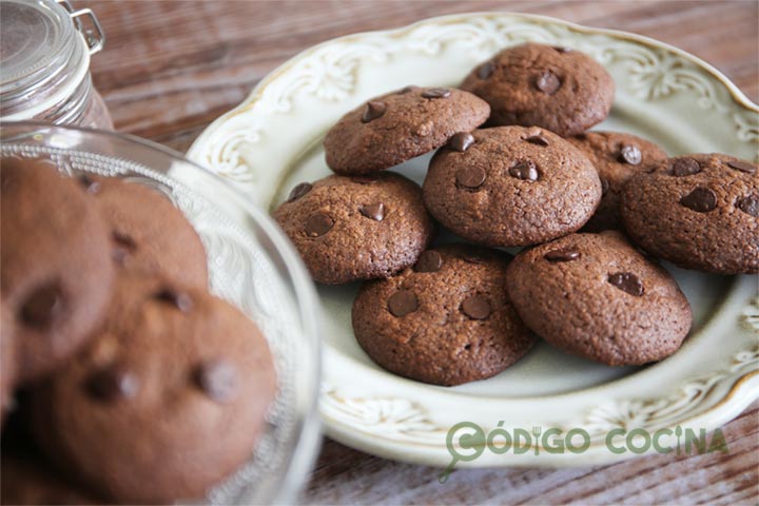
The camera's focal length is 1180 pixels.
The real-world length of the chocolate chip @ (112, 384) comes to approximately 1.1cm.
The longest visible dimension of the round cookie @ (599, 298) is 5.3cm.
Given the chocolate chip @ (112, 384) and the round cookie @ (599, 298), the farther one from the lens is the round cookie.
